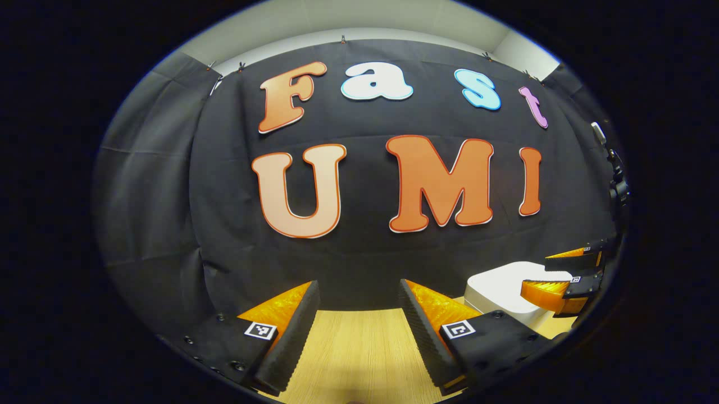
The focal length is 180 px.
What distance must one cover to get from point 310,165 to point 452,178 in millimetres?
428

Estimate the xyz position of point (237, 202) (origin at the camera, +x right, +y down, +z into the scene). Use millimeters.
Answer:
(-400, -9, 497)

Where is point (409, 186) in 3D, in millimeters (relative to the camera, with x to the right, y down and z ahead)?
(147, -63, 498)

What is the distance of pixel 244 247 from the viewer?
1.650ft

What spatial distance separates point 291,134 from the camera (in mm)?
504

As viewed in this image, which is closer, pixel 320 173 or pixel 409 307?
pixel 409 307

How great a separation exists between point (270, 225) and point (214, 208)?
0.225 metres

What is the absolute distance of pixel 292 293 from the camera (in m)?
0.113

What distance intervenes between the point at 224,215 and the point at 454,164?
763mm

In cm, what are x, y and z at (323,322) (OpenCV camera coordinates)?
(-12.6, 48.0, 51.2)

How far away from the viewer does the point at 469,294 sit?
286mm

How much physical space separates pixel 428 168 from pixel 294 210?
419 mm

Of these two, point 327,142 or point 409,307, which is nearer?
point 409,307

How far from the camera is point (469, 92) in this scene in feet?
1.530

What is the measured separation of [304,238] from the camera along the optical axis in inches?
20.17

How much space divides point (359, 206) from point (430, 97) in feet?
1.634

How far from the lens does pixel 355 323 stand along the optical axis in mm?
503

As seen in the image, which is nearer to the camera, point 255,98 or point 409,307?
point 409,307

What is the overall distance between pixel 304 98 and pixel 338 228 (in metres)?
0.518

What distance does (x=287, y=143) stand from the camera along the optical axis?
50.4 cm

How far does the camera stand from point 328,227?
504 mm
